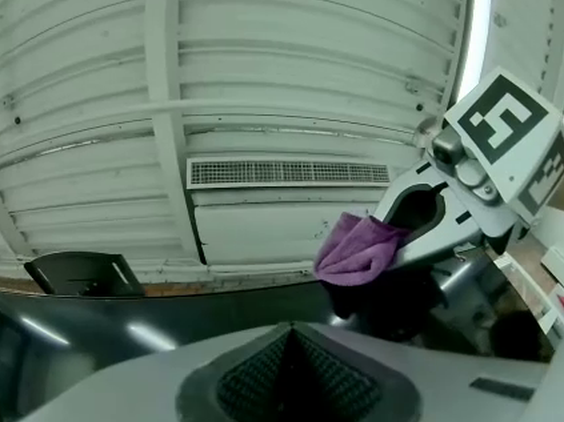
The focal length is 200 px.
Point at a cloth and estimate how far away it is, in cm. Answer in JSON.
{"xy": [358, 249], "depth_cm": 17.3}
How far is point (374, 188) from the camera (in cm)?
128.0
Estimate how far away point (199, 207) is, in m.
1.11
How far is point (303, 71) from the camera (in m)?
1.01
